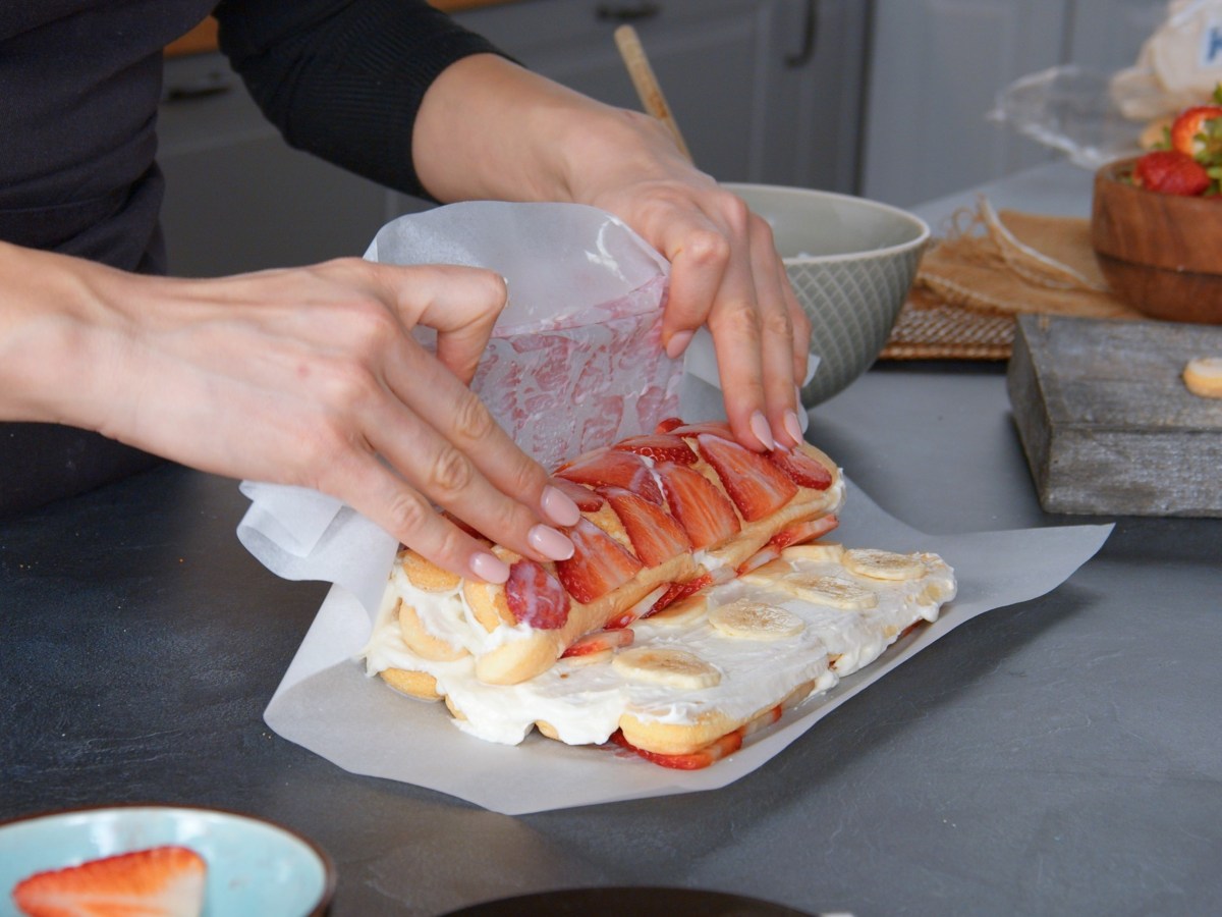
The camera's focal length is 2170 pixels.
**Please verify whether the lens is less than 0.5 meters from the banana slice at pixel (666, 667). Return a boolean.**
false

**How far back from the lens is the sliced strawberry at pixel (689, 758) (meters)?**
0.742

